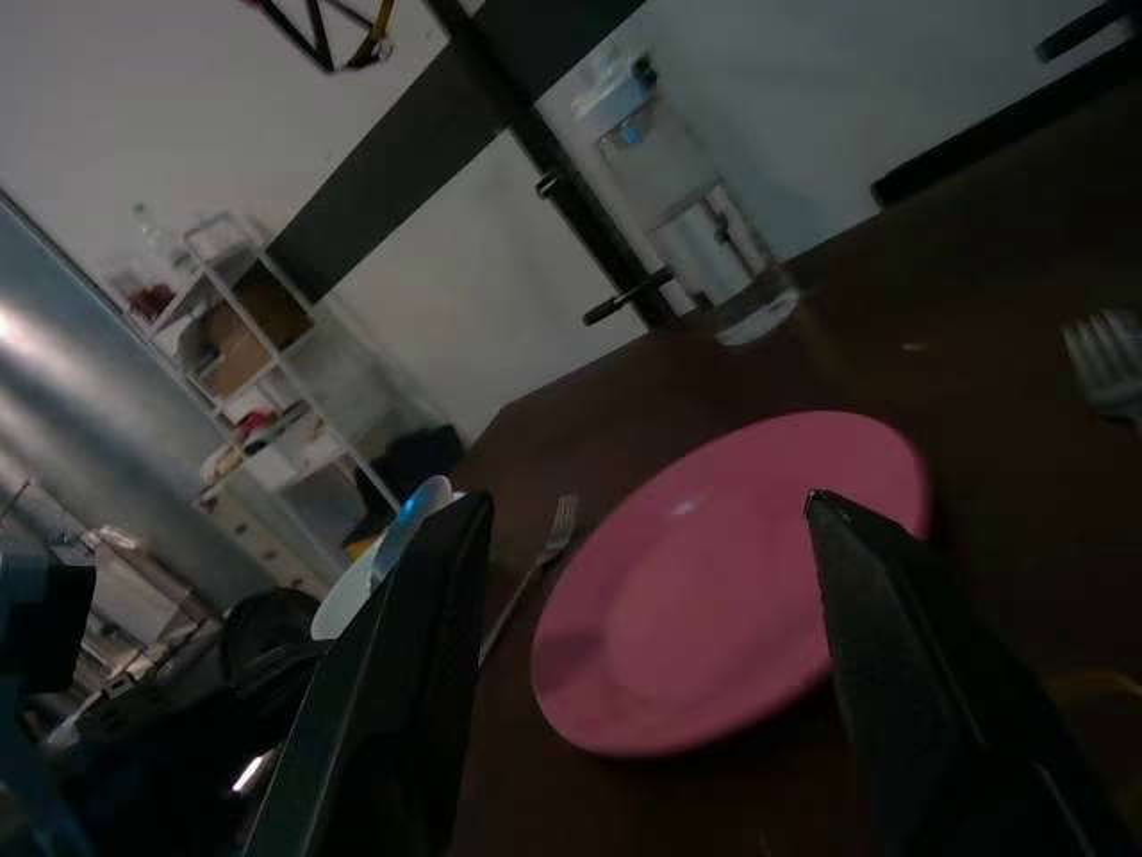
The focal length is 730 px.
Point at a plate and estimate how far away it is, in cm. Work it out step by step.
Position in the image: (680, 632)
Edge pixels: (545, 716), (913, 453)
Size in pixels = √((913 − 545)² + (716 − 453)²) = 452 px
Actual size ≈ 18.8 cm
Depth = focal length × actual size ÷ size in pixels = 730 × 18.8 ÷ 452 = 30.4 cm
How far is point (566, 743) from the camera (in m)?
0.316
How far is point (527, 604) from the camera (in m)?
0.448
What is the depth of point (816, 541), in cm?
10.9
